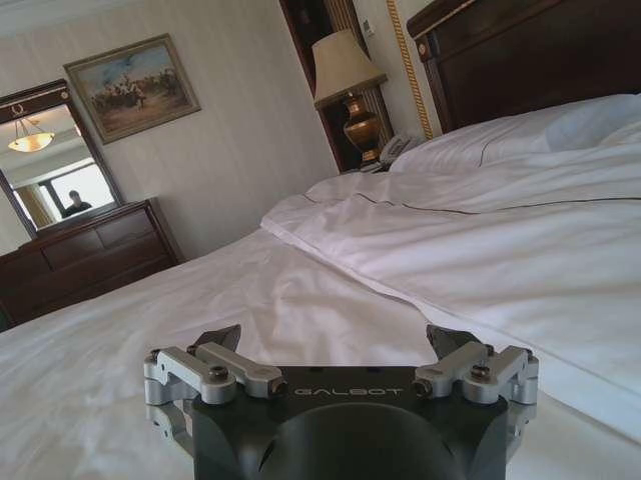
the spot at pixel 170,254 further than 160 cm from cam yep
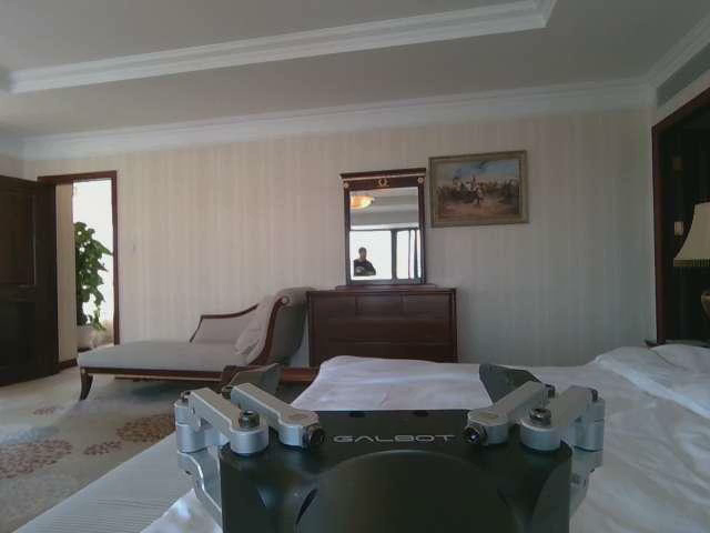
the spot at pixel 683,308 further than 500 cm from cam nope
